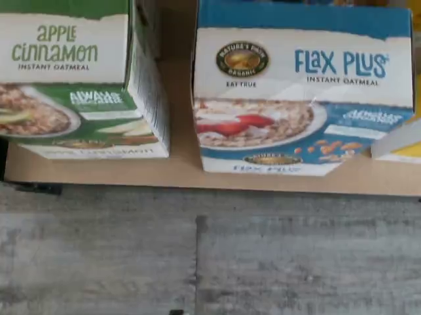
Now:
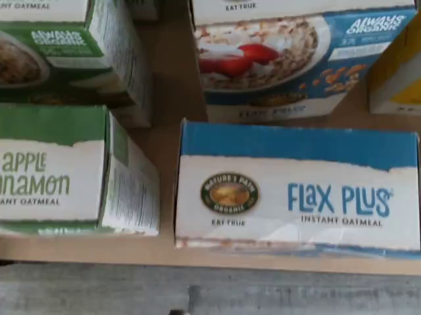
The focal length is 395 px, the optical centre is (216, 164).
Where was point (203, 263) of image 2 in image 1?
[211, 184]
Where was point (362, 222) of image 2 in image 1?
[361, 82]
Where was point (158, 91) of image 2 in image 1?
[167, 25]
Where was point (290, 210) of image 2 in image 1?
[297, 72]
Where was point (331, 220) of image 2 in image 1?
[333, 80]
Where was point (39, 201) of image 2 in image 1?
[71, 67]
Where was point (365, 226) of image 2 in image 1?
[364, 85]
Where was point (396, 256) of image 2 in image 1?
[391, 114]
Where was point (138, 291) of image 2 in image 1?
[148, 221]
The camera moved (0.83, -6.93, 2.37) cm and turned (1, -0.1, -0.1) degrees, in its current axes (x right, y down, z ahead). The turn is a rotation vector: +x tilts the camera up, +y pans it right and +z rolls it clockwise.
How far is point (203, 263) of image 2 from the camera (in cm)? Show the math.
Same point in image 1: (211, 184)
Lens distortion: small
With the camera's turn undone = (211, 184) rotated by (-1, 0.1, 0.1) degrees = (212, 191)
Disparity in y = 191 - 263 = -72 px
Pixels from centre = 191 - 164 = 27 px
Depth = (focal length * move down - pixels from centre * move ahead) / disparity = (395 * (-6.93) - 27 * 2.37) / (-72) = (-2737.35 - 63.99) / (-72) = -2801.34 / (-72) = 38.9 cm
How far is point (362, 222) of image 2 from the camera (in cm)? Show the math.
Same point in image 1: (361, 82)
Lens distortion: small
With the camera's turn undone = (361, 82) rotated by (-1, 0.1, 0.1) degrees = (361, 89)
Disparity in y = 89 - 222 = -133 px
Pixels from centre = 89 - 164 = -75 px
Depth = (focal length * move down - pixels from centre * move ahead) / disparity = (395 * (-6.93) - (-75) * 2.37) / (-133) = (-2737.35 - (-177.75)) / (-133) = -2559.6 / (-133) = 19.2 cm
